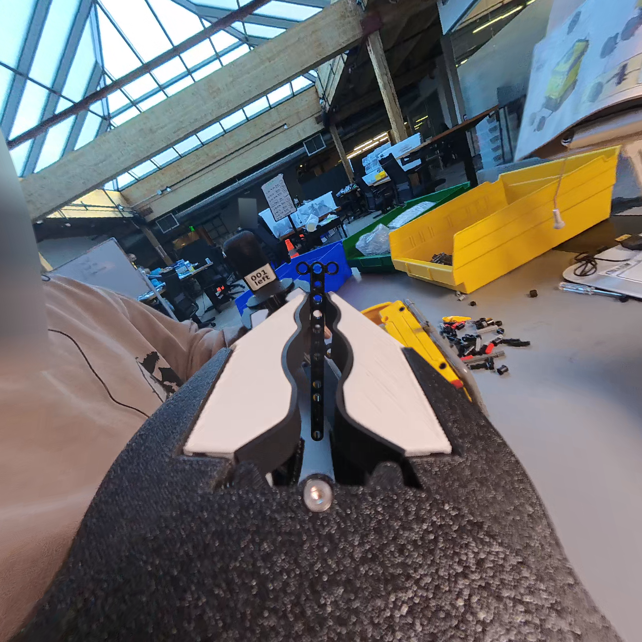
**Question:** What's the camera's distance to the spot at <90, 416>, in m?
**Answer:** 0.263 m

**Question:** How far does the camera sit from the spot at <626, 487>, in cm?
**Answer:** 16.2 cm

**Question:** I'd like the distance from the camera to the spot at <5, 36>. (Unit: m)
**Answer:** 3.518 m

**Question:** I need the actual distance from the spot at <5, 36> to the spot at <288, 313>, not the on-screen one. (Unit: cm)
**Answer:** 650.0 cm

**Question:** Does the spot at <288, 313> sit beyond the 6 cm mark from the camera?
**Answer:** Yes

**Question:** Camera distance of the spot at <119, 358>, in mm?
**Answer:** 343 mm

